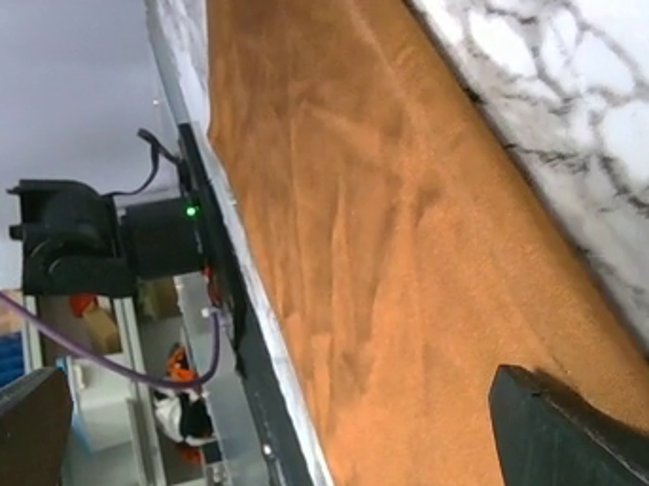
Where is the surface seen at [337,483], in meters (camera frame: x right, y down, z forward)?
(0.006, 0.107, 0.327)

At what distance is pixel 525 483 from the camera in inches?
4.98

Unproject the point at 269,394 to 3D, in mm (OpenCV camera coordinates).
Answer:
(-37, 101, 491)

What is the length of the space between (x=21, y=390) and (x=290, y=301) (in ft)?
0.737

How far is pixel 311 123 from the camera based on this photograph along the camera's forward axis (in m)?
0.259

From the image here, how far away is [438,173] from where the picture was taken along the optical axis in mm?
166

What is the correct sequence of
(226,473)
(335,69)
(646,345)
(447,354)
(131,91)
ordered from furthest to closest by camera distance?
(226,473) → (131,91) → (335,69) → (447,354) → (646,345)

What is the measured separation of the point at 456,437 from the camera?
0.611ft

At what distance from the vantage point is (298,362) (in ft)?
1.182

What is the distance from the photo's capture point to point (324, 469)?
36.8 cm

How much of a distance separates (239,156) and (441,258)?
24.9cm

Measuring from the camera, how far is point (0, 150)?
2.737ft

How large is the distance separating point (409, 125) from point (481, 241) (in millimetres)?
37

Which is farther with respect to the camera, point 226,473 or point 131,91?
point 226,473

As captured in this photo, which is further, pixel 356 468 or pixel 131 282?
pixel 131 282

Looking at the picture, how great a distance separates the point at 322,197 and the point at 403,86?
9.4 centimetres

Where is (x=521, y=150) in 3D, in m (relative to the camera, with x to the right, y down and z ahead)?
(0.036, -0.017, 0.138)

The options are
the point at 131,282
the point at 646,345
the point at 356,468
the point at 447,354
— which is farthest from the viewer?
the point at 131,282

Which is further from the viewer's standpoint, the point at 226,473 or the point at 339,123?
the point at 226,473

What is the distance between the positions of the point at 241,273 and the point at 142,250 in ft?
0.310

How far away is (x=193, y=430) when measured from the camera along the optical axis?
7.342ft

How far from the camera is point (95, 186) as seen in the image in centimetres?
92.3

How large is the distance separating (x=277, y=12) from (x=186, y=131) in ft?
1.221
